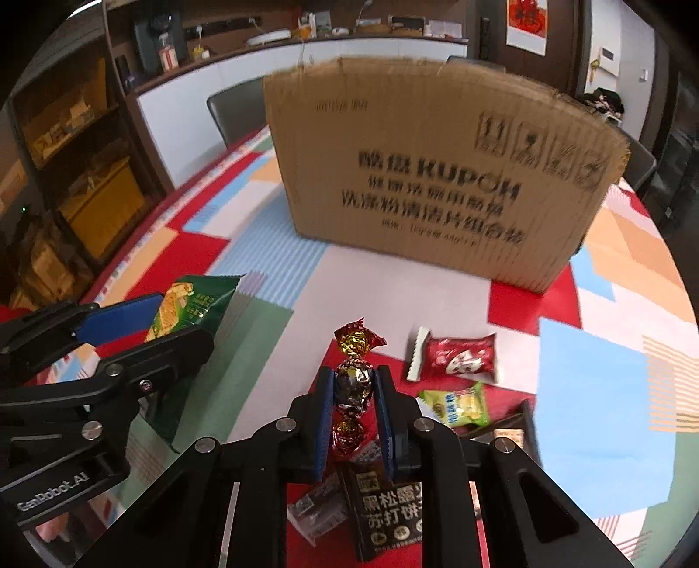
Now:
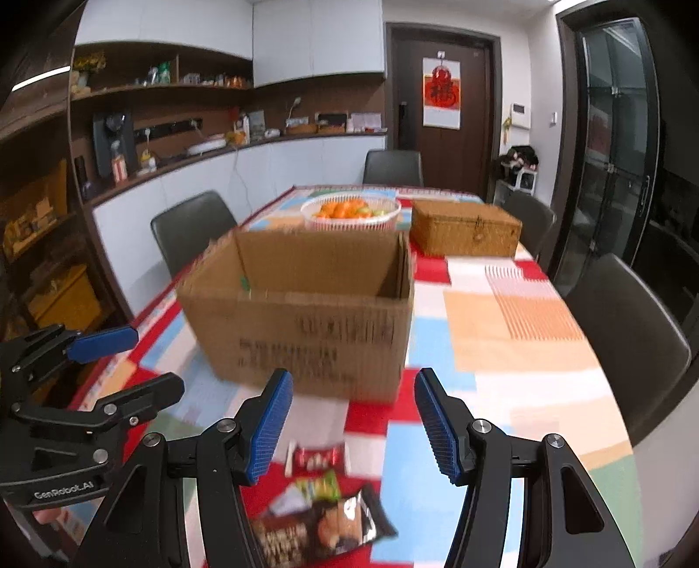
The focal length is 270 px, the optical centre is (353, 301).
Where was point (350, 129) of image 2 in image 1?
[428, 34]
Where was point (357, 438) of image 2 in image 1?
[506, 335]
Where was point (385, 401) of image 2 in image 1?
[536, 290]
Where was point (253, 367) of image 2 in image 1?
[367, 206]
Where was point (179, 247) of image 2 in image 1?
[240, 125]
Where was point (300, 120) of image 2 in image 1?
[372, 21]
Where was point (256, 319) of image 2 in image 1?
[408, 112]
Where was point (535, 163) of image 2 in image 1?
[621, 111]
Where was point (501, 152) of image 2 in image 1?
[587, 90]
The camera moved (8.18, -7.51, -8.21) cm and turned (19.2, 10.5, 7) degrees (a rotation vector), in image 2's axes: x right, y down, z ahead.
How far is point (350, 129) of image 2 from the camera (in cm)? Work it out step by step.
In image 1: (428, 34)
Lens distortion: too large to triangulate
Depth: about 188.1 cm
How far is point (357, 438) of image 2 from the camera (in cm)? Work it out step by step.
In image 1: (506, 335)
Lens distortion: too large to triangulate
Depth: about 26.2 cm
